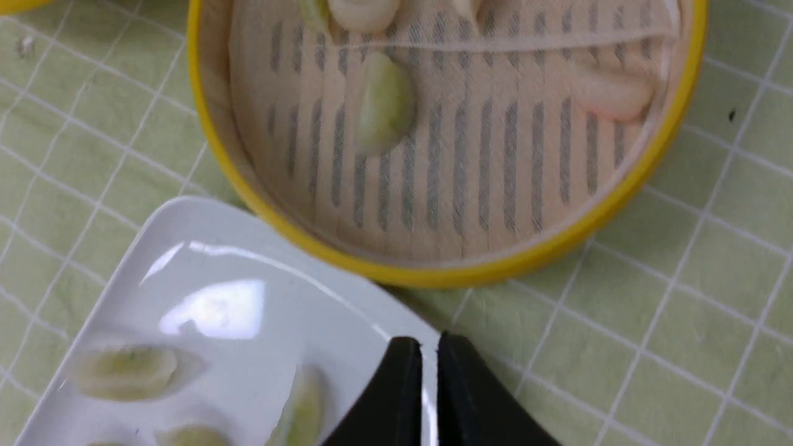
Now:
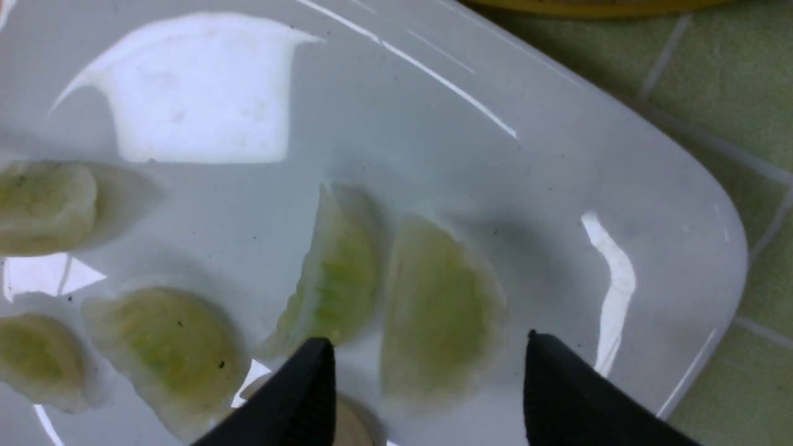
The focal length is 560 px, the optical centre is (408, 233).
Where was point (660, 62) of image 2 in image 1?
[460, 309]
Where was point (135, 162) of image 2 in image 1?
[195, 347]
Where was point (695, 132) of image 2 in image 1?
[478, 343]
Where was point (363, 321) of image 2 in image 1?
[312, 440]
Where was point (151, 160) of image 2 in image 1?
[203, 345]
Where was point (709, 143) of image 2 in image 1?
[484, 348]
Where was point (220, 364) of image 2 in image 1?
out of view
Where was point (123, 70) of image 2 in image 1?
[197, 301]
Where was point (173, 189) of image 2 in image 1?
[213, 365]
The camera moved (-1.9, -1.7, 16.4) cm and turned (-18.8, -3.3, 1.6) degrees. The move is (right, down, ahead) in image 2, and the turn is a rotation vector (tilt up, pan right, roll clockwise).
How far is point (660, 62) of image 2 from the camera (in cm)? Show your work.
Match in image 1: (460, 309)
Lens distortion: small
Corrected for the turn = (460, 309) rotated by (18.8, 3.3, -1.6) degrees = (493, 121)
Shift in x = 493 - 660 = -167 px
Pixels from centre = 493 - 408 = 85 px
Depth = (focal length * move right - pixels from centre * move ahead) / shift = (560 * (-1.9) - 85 * 16.4) / (-167) = (-1064 - 1394) / (-167) = -2458 / (-167) = 14.7 cm
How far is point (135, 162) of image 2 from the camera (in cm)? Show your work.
Match in image 1: (195, 347)
Lens distortion: small
Corrected for the turn = (195, 347) rotated by (18.8, 3.3, -1.6) degrees = (235, 166)
Shift in x = 235 - 135 = 100 px
Pixels from centre = 235 - 408 = -173 px
Depth = (focal length * move right - pixels from centre * move ahead) / shift = (560 * (-1.9) - (-173) * 16.4) / 100 = (-1064 - (-2837.2)) / 100 = 1773.2 / 100 = 17.7 cm
